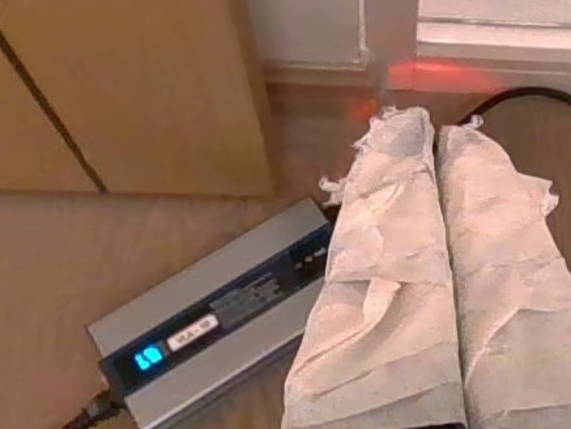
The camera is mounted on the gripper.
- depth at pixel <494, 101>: 0.82 metres
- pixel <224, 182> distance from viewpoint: 0.76 metres
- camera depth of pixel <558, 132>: 0.81 metres
